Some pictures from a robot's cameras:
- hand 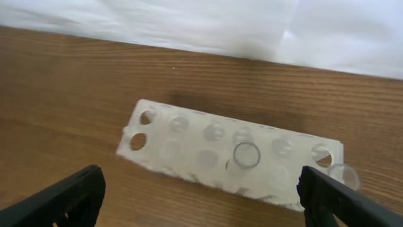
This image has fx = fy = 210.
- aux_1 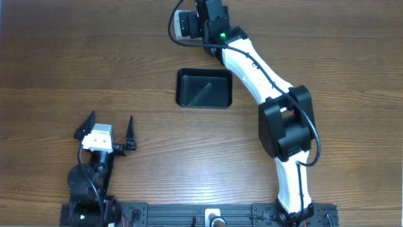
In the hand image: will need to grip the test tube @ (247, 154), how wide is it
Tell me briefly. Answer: 2cm wide.
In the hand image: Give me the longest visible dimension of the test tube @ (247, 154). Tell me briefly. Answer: It's 3cm long.
